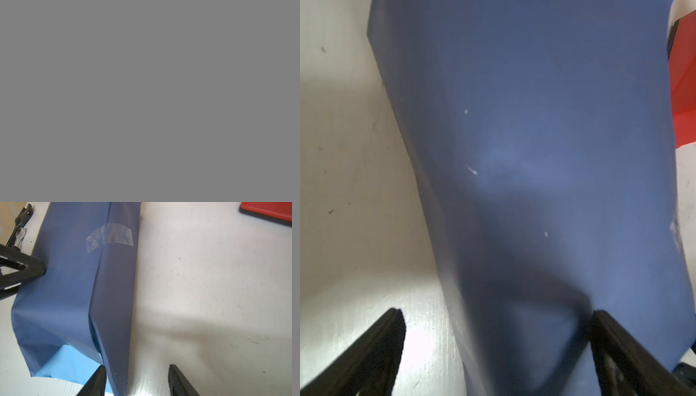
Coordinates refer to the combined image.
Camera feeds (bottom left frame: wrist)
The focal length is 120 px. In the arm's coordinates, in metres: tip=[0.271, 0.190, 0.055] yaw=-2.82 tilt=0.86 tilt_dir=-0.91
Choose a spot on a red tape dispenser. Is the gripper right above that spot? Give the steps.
Red tape dispenser: pixel (273, 213)
Going straight down, the gripper lands at: (151, 364)
Error right in the image ≈ 0.139 m
Error up in the image ≈ 0.139 m
Image right, in the arm's axes = (cos(yaw), sin(yaw)) = (cos(-2.82), sin(-2.82)) = (-0.949, -0.316)
Image up, in the arm's axes = (-sin(yaw), cos(yaw)) = (0.316, -0.949)
Move = error right · image right + error up · image up = 0.139 · (-0.949, -0.316) + 0.139 · (0.316, -0.949) = (-0.088, -0.176) m
Target = tip + move = (0.271, 0.190) + (-0.088, -0.176) = (0.183, 0.014) m
Length of the move = √((-0.088)² + (-0.176)²) = 0.197 m
Lined up (within 0.02 m)? 0.197 ≥ 0.02, so no
